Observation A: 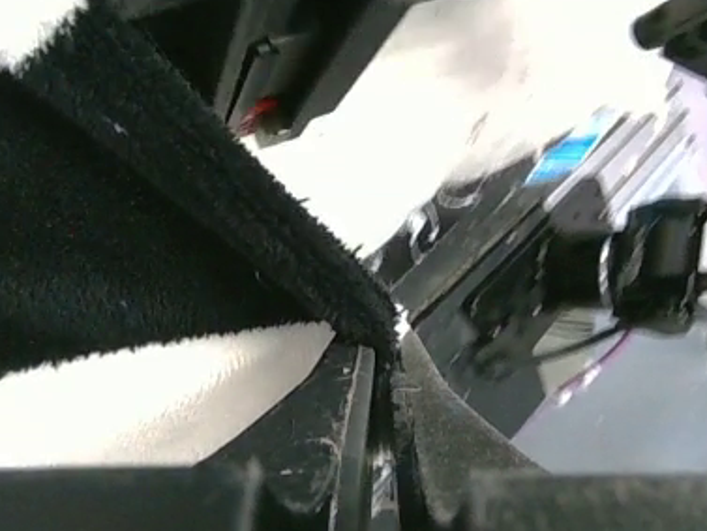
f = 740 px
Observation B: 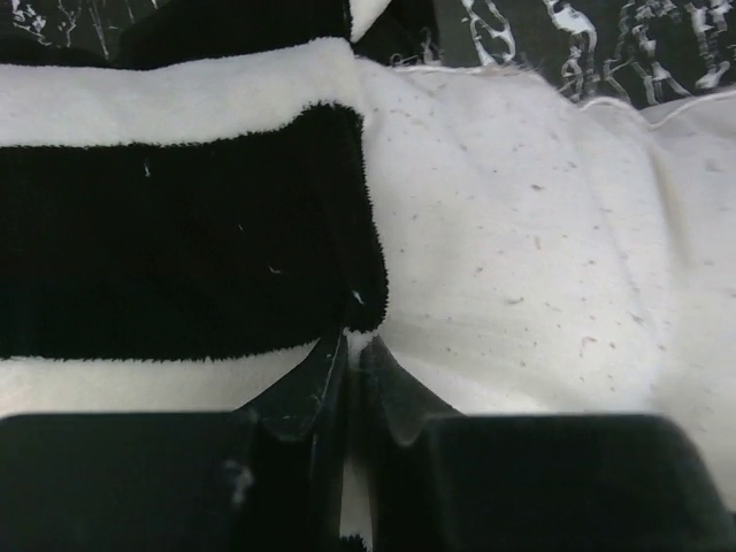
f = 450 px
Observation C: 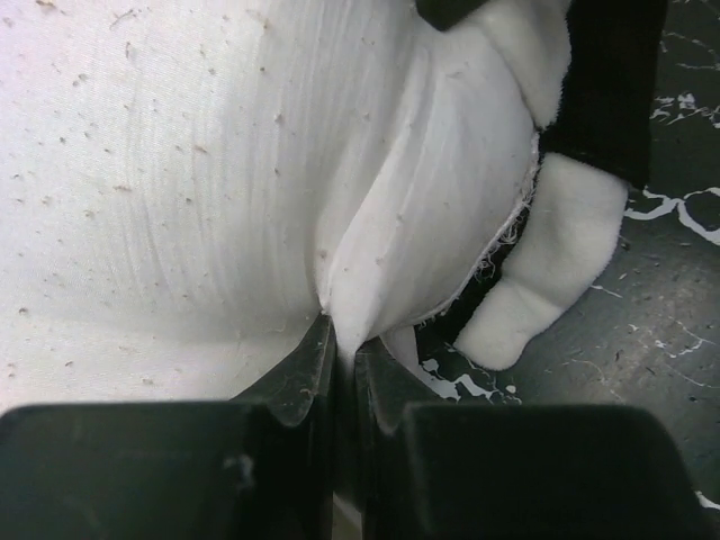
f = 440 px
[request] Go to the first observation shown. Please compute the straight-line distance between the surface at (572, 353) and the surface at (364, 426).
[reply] 524 millimeters
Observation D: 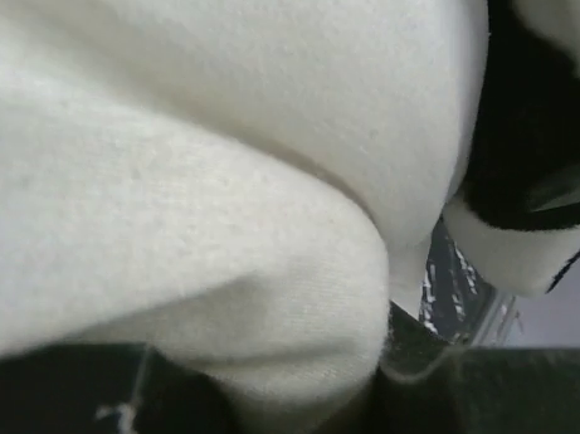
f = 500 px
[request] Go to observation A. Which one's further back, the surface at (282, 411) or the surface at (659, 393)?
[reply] the surface at (659, 393)
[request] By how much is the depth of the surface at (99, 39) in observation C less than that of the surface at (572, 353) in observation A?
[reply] 487 millimeters
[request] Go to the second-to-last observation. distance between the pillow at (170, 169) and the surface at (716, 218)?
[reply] 243 millimeters
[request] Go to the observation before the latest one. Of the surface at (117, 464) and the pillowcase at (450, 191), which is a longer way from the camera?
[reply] the pillowcase at (450, 191)
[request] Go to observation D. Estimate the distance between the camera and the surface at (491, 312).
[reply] 707 millimeters
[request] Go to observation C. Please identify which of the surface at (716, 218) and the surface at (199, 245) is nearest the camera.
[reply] the surface at (199, 245)
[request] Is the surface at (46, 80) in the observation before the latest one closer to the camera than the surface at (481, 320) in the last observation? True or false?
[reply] true
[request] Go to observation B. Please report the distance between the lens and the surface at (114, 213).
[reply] 190 millimeters
